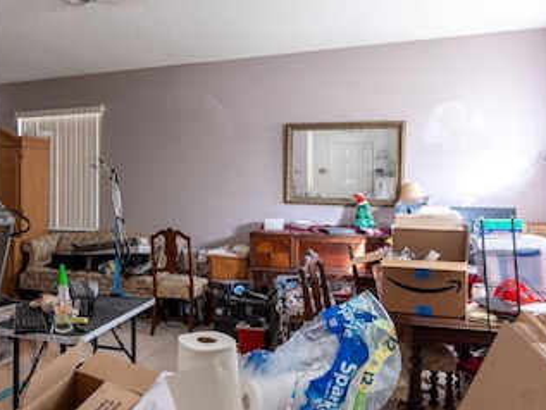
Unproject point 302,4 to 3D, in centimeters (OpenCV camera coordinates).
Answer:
(18, -149, 378)

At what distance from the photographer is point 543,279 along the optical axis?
2.92 m

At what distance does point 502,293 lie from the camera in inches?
112

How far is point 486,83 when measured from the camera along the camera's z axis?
4810 millimetres

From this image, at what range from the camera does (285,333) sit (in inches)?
151

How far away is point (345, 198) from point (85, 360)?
12.8 ft

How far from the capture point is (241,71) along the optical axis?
17.2ft

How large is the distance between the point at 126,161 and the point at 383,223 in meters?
2.88

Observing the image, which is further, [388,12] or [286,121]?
[286,121]

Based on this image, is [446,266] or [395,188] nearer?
[446,266]

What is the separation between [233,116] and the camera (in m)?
5.29

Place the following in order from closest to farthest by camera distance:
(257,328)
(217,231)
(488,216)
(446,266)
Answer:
(446,266) → (257,328) → (488,216) → (217,231)

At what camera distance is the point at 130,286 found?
461 centimetres

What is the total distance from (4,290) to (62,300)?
3.25 meters

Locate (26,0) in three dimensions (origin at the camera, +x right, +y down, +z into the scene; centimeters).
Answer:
(-178, -148, 329)

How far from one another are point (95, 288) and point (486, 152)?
3.75 m

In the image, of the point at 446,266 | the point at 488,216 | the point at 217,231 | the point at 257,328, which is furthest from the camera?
the point at 217,231

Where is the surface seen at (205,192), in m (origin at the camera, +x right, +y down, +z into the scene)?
(-0.78, -0.14, 5.36)

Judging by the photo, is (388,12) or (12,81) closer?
(388,12)

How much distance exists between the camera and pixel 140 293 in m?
4.58

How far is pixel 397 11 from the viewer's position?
4.04 meters

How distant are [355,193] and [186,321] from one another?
2.07 metres

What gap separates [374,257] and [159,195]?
328 centimetres
